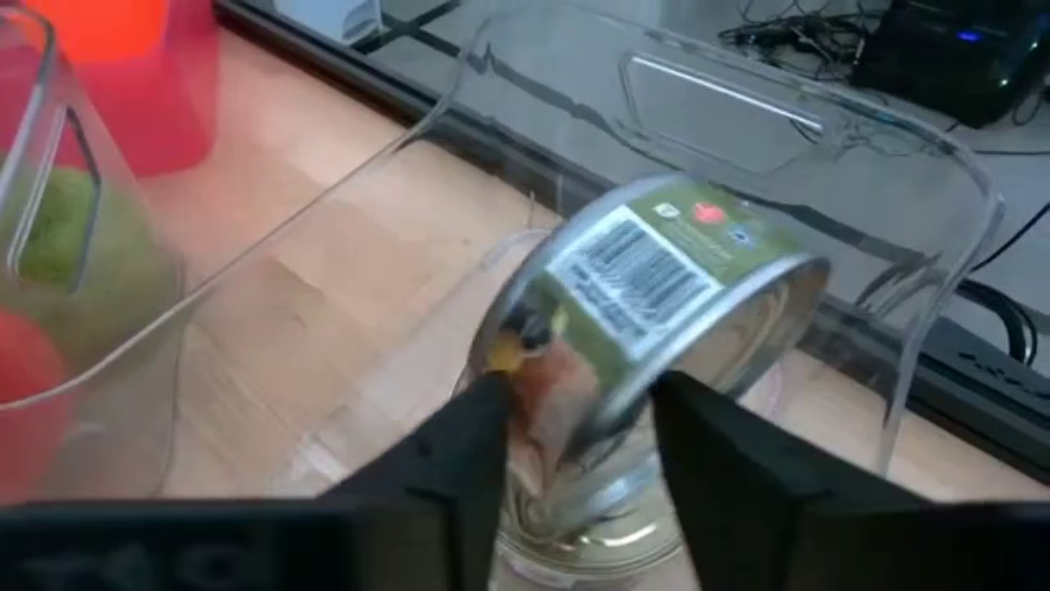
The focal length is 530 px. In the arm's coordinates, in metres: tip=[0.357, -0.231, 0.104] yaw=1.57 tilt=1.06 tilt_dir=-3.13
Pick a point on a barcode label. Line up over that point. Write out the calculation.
Barcode label: pixel (657, 304)
Where the gripper would land: (578, 387)
Error right in the image ≈ 0.012 m
Error up in the image ≈ 0.002 m
Image right, in the arm's axes = (cos(yaw), sin(yaw)) = (cos(1.57), sin(1.57)) = (0.001, 1.000)
Image up, in the arm's axes = (-sin(yaw), cos(yaw)) = (-1.000, 0.001)
Move = error right · image right + error up · image up = 0.012 · (0.001, 1.000) + 0.002 · (-1.000, 0.001) = (-0.002, 0.012) m
Target = tip + move = (0.357, -0.231) + (-0.002, 0.012) = (0.355, -0.219) m
Distance to move = √((-0.002)² + 0.012²) = 0.012 m
Lined up before the move (within 0.02 m)? 0.012 < 0.02, so yes
